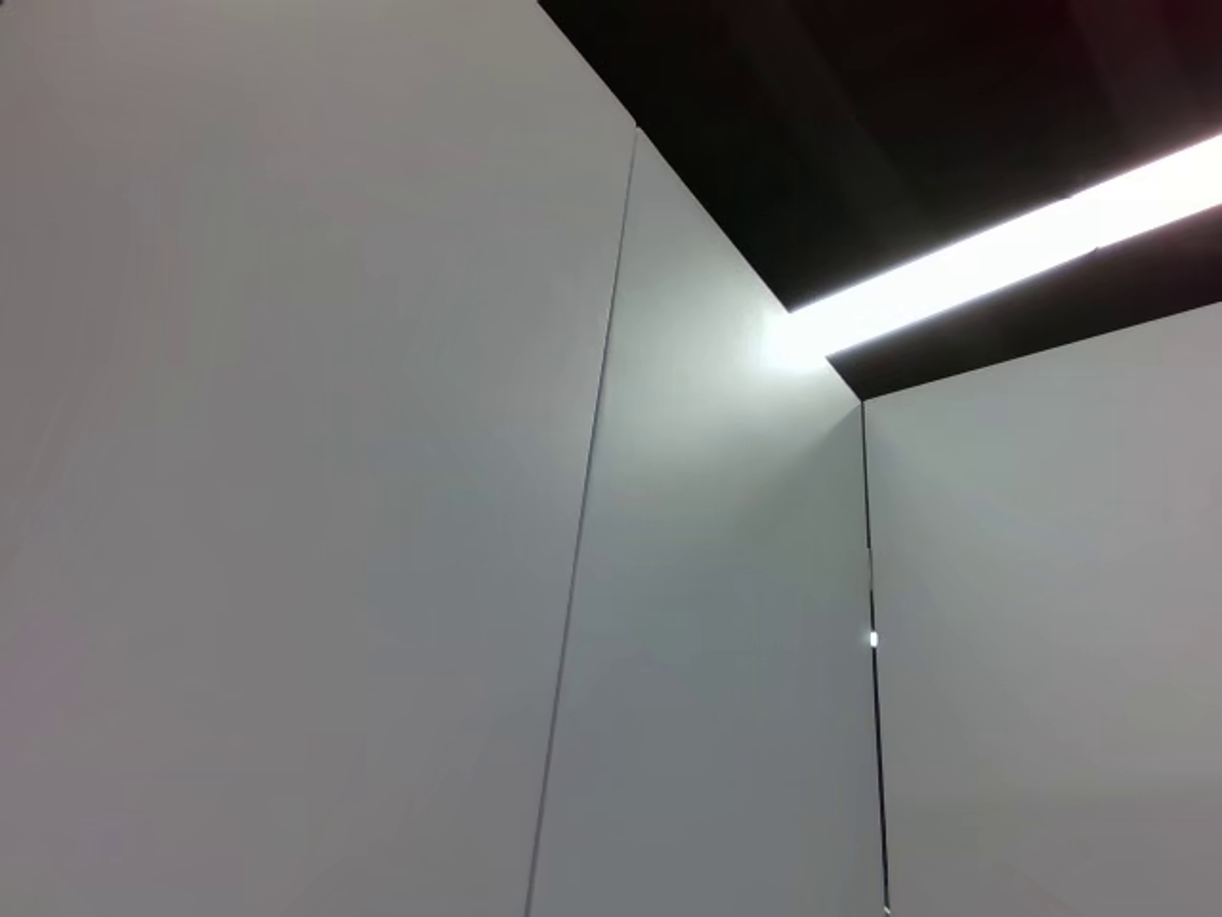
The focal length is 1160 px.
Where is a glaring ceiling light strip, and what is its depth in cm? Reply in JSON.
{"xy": [1177, 186], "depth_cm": 250.2}
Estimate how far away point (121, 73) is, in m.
0.501
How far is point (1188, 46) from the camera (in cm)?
232.4
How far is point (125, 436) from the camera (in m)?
0.462
